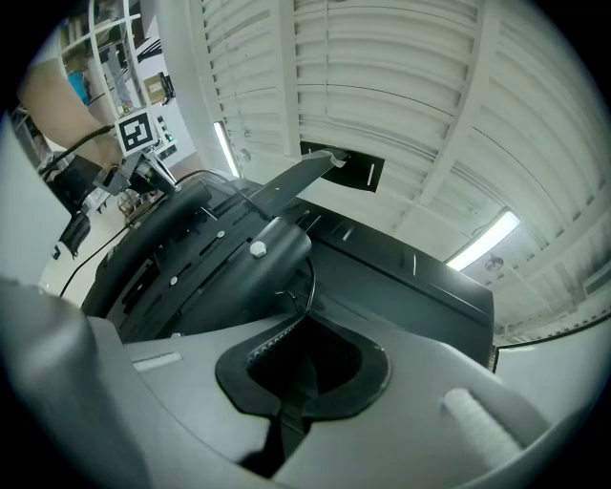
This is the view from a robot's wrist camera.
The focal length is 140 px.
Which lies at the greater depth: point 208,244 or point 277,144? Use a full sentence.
In this photo, of point 208,244 and point 277,144, the more distant one is point 277,144.
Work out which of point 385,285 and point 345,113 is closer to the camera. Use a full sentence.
Of point 385,285 and point 345,113, the shallower in depth is point 385,285.
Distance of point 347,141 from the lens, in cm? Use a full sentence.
The photo places point 347,141 at a depth of 123.6 cm.
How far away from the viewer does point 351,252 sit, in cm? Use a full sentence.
The z-distance from the camera to point 351,252 is 26.9 cm.
